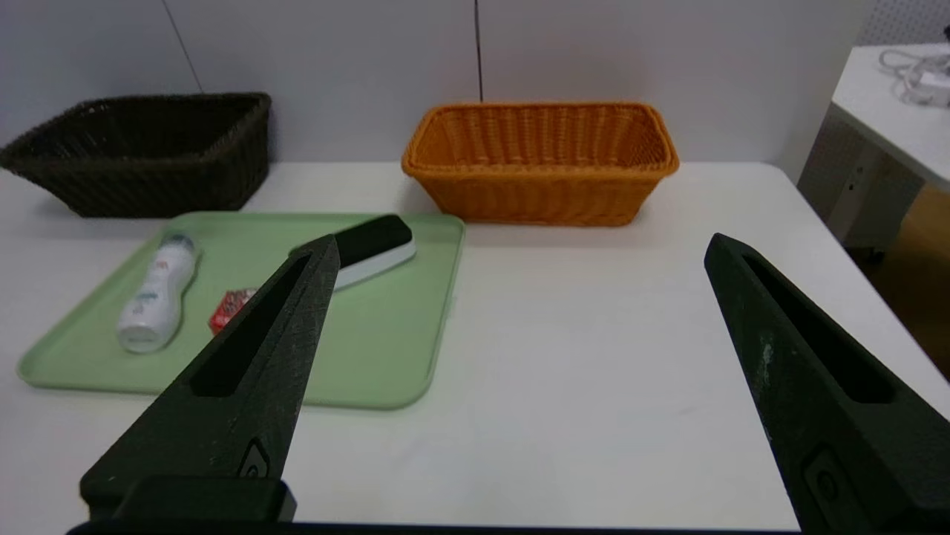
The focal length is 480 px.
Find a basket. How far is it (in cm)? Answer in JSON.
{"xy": [549, 180], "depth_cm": 48.5}
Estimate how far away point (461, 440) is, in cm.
34.8
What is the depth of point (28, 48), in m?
0.667
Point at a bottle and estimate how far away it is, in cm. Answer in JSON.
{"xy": [150, 318], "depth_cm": 41.9}
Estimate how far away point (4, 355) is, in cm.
44.1
